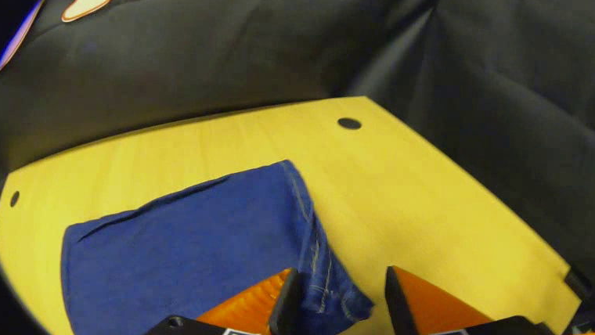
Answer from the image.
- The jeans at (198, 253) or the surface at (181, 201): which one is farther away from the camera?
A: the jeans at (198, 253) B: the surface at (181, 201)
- B
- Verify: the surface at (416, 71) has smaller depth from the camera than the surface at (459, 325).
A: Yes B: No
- B
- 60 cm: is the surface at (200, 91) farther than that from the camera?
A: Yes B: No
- B
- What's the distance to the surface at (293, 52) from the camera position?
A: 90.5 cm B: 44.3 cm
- B
